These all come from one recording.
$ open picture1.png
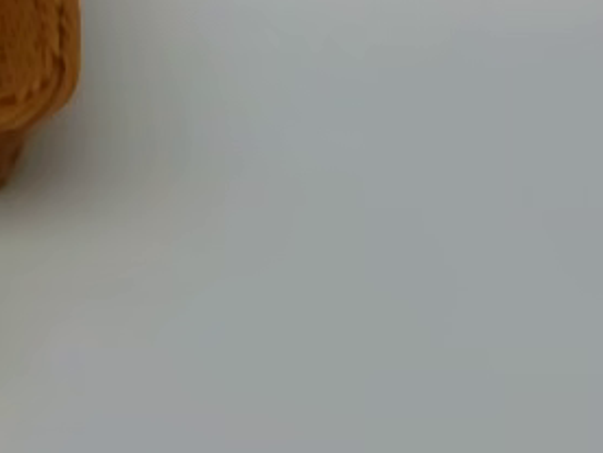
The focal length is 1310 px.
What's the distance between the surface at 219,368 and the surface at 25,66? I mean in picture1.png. roughly 16.6 cm
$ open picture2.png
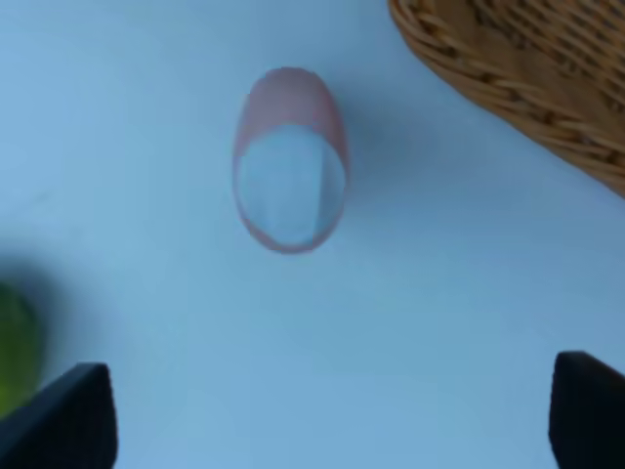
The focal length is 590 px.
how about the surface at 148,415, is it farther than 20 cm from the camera yes
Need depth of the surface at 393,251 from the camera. roughly 27.7 cm
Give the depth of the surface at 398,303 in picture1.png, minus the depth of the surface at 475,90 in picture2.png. 28.6 cm
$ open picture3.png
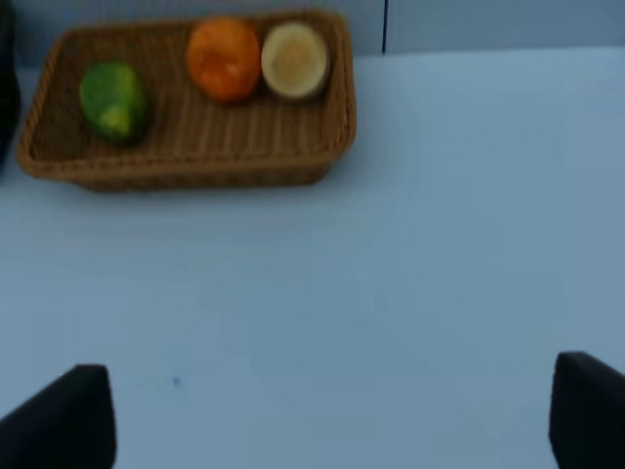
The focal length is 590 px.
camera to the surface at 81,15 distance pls roughly 61.1 cm
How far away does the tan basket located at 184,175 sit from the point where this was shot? roughly 52.5 cm
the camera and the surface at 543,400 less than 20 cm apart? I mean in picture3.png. no
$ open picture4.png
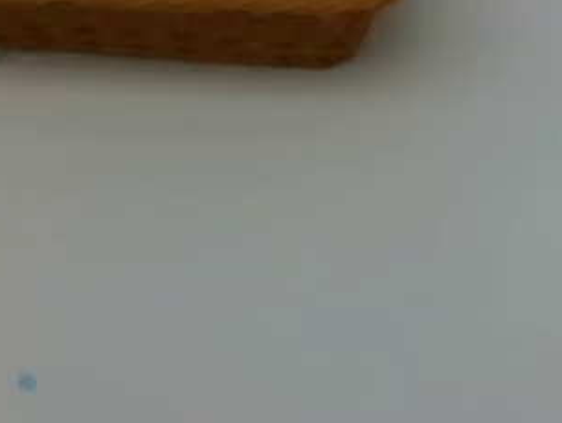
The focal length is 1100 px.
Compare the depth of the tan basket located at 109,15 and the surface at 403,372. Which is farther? the tan basket located at 109,15
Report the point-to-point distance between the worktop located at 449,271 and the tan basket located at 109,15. roughly 19.4 cm
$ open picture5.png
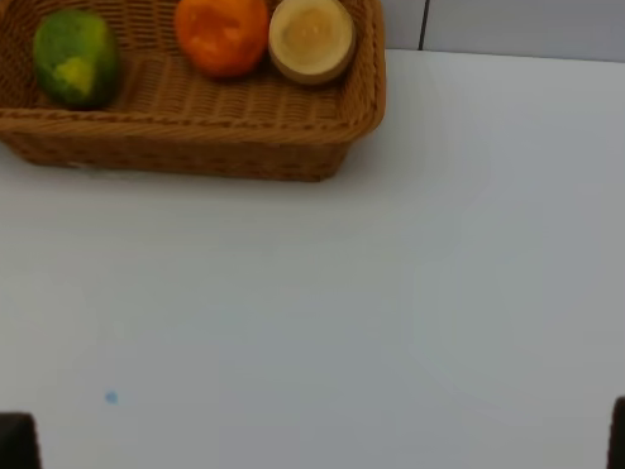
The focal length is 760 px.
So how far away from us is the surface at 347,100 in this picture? roughly 57.4 cm
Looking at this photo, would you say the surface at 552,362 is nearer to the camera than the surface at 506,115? yes
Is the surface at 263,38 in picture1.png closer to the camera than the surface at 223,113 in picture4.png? no
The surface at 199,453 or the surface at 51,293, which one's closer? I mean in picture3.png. the surface at 199,453
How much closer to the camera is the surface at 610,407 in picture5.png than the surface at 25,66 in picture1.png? 13.5 cm
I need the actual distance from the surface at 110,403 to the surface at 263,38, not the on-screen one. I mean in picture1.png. roughly 23.0 cm
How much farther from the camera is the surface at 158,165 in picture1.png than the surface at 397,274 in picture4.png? 9.9 cm
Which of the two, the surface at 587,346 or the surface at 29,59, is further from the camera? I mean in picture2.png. the surface at 587,346
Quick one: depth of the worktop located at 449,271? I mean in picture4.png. roughly 45.9 cm
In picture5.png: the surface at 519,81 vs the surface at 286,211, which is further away the surface at 519,81
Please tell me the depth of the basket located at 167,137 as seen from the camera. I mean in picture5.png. roughly 48.6 cm
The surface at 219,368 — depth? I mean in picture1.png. roughly 48.0 cm
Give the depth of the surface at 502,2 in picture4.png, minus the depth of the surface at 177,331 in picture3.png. 9.2 cm
